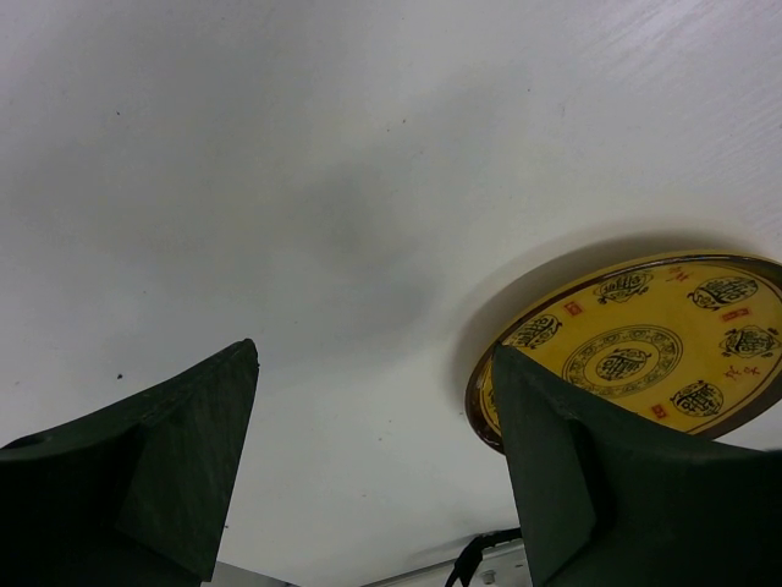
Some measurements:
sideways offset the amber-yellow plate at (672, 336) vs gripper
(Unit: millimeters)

right 130 millimeters

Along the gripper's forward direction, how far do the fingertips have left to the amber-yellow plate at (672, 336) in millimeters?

about 38 millimeters

